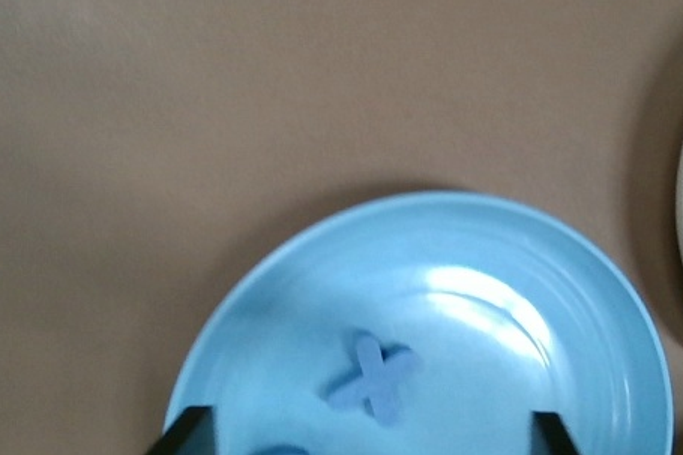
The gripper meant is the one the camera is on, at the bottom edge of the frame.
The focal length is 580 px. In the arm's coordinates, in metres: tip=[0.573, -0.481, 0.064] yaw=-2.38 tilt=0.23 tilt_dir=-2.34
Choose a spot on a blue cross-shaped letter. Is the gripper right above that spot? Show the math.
Blue cross-shaped letter: pixel (383, 370)
Going straight down, the gripper lands at: (348, 376)
Error right in the picture ≈ 0.013 m
Error up in the picture ≈ 0.002 m
Picture right, in the arm's axes = (cos(yaw), sin(yaw)) = (cos(-2.38), sin(-2.38)) = (-0.724, -0.690)
Picture up, in the arm's axes = (-sin(yaw), cos(yaw)) = (0.690, -0.724)
Move = error right × picture right + error up × picture up = 0.013 × (-0.724, -0.690) + 0.002 × (0.690, -0.724) = (-0.008, -0.010) m
Target = tip + move = (0.573, -0.481) + (-0.008, -0.010) = (0.565, -0.491) m
Length of the move = √((-0.008)² + (-0.010)²) = 0.013 m
Lined up (within 0.02 m)? 0.013 < 0.02, so yes
